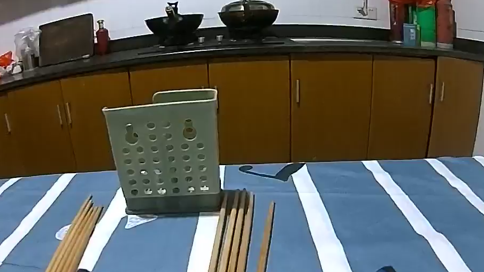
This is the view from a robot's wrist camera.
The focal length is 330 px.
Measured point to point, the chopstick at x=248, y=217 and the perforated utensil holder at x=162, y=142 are 13.6 cm apart.
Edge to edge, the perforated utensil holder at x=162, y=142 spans 13.1 cm.
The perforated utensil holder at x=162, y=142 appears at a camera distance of 37.7 cm.
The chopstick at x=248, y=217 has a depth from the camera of 39.8 cm.
